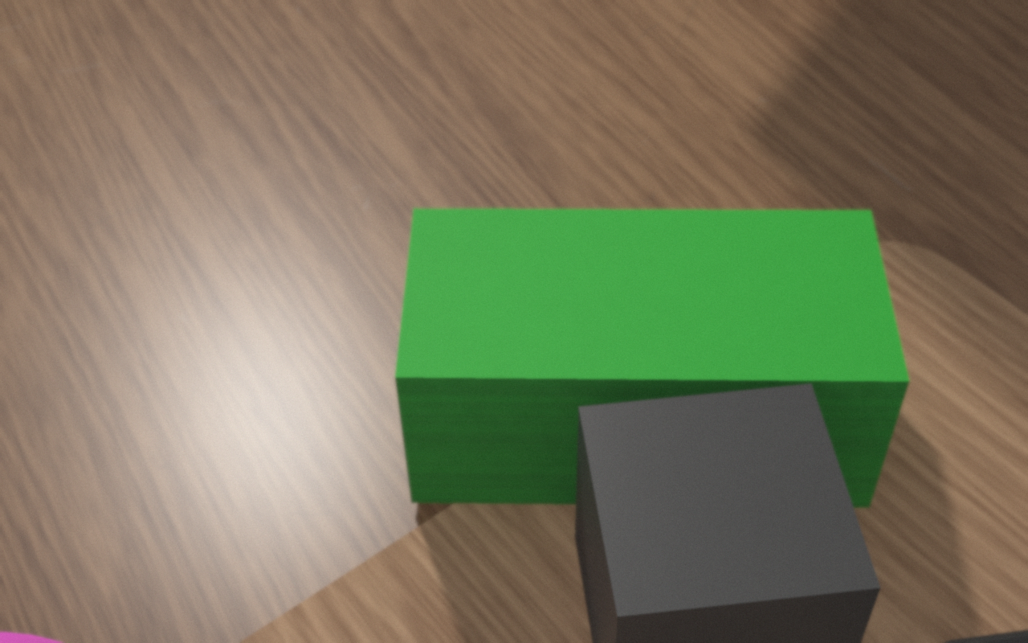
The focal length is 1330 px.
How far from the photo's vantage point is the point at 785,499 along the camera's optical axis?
0.699 feet

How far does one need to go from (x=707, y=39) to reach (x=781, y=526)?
192 mm

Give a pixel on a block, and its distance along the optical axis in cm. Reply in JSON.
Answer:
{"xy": [631, 334], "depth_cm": 24.0}

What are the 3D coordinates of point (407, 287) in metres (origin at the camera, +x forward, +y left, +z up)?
(0.248, 0.020, 0.006)

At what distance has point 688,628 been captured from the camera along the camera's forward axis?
0.205 meters

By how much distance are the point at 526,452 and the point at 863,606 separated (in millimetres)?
70

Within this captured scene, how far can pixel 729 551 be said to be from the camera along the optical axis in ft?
0.678

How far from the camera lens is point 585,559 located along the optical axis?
0.239 m

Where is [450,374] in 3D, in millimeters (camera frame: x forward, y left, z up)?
(234, 11, -9)

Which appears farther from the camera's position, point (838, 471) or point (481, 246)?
point (481, 246)

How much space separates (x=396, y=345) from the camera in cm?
29.4

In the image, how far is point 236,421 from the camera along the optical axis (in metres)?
0.280

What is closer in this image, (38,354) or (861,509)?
(861,509)

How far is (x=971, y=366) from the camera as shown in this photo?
28.3cm

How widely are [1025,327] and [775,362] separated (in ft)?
0.283

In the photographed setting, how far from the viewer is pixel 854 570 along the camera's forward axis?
20.4 centimetres

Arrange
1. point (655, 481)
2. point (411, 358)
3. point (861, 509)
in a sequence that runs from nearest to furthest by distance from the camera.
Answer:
point (655, 481) < point (411, 358) < point (861, 509)
